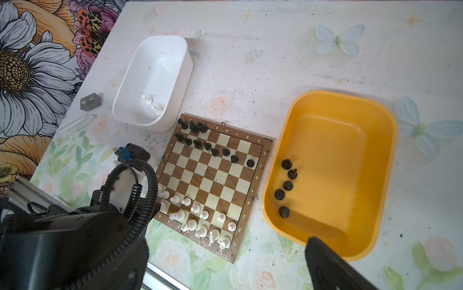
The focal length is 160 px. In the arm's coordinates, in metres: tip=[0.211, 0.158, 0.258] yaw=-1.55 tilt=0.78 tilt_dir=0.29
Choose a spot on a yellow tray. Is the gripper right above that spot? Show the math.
Yellow tray: at (338, 138)
Where the gripper would land: (257, 215)
Offset right in the image ≈ 0.169 m
Offset up in the image ≈ 0.137 m
Image right, in the arm's axes = (cos(yaw), sin(yaw)) = (cos(-1.55), sin(-1.55)) = (0.021, -1.000)
Image up, in the arm's axes = (-sin(yaw), cos(yaw)) = (1.000, 0.021)
Move = offset right × image right + offset up × image up = 0.169 × (0.021, -1.000) + 0.137 × (1.000, 0.021) = (0.141, -0.166) m
Target = tip + move = (0.211, 0.158) + (0.141, -0.166) = (0.352, -0.008) m
Distance to move = √(0.141² + (-0.166)²) = 0.218 m
Lined up (within 0.02 m)? 0.218 ≥ 0.02, so no
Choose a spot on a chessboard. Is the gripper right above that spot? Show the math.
Chessboard: at (219, 184)
Where the gripper would land: (257, 215)
Offset right in the image ≈ -0.075 m
Offset up in the image ≈ 0.058 m
Image right, in the arm's axes = (cos(yaw), sin(yaw)) = (cos(-1.55), sin(-1.55)) = (0.021, -1.000)
Image up, in the arm's axes = (-sin(yaw), cos(yaw)) = (1.000, 0.021)
Move = offset right × image right + offset up × image up = -0.075 × (0.021, -1.000) + 0.058 × (1.000, 0.021) = (0.056, 0.076) m
Target = tip + move = (0.211, 0.158) + (0.056, 0.076) = (0.267, 0.234) m
Distance to move = √(0.056² + 0.076²) = 0.094 m
Lined up (within 0.02 m)? 0.094 ≥ 0.02, so no
